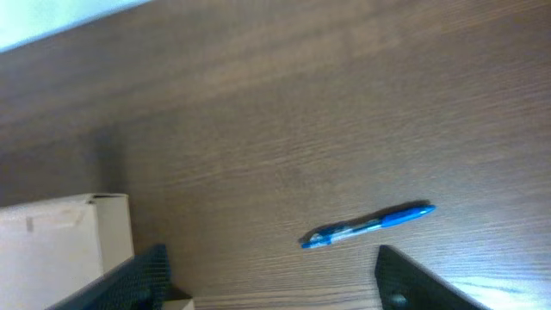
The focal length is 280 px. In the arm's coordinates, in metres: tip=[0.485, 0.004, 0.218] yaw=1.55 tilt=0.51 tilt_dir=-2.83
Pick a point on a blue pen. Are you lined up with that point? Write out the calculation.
Blue pen: at (333, 233)
Spot straight below the gripper: (309, 195)
Offset right in the image ≈ 0.026 m
Offset up in the image ≈ -0.041 m
Image right, in the arm's axes = (cos(yaw), sin(yaw)) = (cos(1.55), sin(1.55)) = (0.021, 1.000)
Image up, in the arm's axes = (-sin(yaw), cos(yaw)) = (-1.000, 0.021)
Move = offset right × image right + offset up × image up = 0.026 × (0.021, 1.000) + (-0.041) × (-1.000, 0.021) = (0.042, 0.025) m
Target = tip + move = (0.485, 0.004) + (0.042, 0.025) = (0.527, 0.029) m
Length of the move = √(0.042² + 0.025²) = 0.049 m
Lined up (within 0.02 m)? 0.049 ≥ 0.02, so no
